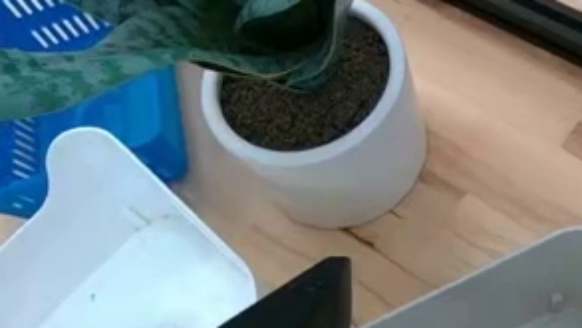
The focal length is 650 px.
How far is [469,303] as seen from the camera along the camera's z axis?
0.785ft

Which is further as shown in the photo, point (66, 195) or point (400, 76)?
point (66, 195)

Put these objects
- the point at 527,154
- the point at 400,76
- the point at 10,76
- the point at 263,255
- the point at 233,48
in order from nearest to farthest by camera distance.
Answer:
the point at 10,76
the point at 233,48
the point at 400,76
the point at 527,154
the point at 263,255

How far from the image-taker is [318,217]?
32.6 centimetres

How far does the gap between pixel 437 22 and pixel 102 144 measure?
0.646 ft

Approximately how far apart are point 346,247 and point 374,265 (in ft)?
0.059

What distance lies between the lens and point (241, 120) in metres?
0.299

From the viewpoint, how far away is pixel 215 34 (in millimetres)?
237

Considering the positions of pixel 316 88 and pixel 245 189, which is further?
pixel 245 189

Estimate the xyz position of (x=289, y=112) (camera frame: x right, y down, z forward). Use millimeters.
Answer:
(0, -23, 294)

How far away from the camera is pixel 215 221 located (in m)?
0.364

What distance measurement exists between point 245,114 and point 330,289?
214 mm

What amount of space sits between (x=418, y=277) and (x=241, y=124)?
11.1 centimetres

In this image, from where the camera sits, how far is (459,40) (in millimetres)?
367

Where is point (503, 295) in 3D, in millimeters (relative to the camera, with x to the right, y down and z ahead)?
(84, 52, 246)

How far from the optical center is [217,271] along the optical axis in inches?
13.55

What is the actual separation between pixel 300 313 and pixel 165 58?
0.117 meters

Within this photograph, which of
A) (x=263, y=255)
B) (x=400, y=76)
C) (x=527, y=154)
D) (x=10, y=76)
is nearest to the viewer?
(x=10, y=76)

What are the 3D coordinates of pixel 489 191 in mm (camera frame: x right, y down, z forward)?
(101, 14, 318)

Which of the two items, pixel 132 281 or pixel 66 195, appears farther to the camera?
pixel 132 281

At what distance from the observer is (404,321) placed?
23.2 cm

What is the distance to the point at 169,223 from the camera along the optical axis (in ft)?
1.201
